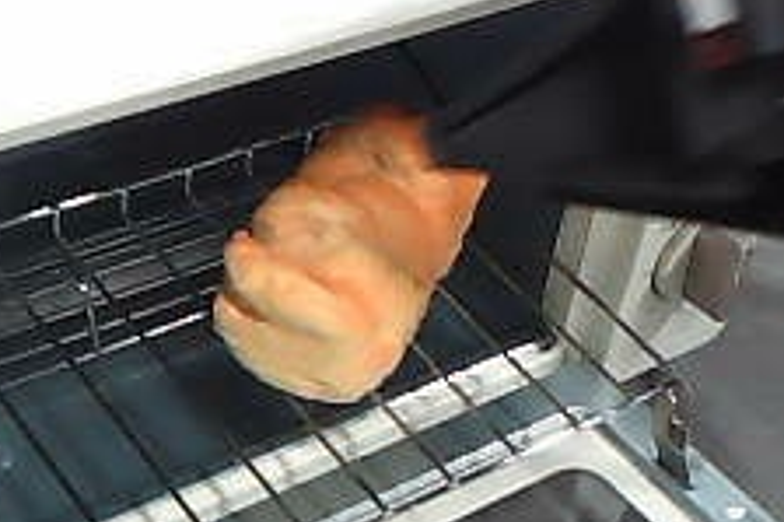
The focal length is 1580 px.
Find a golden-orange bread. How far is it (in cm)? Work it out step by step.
Pixel: (341, 257)
Opposite edges: (278, 191), (418, 323)
Size in pixels = sqrt((418 - 278)^2 + (323 - 191)^2) = 192 px
Real size ≈ 5.4 cm
Depth = focal length * real size / size in pixels = 1580 * 5.4 / 192 = 44.4 cm
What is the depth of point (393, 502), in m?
0.497
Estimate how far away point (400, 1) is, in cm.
36.3
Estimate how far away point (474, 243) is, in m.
0.499
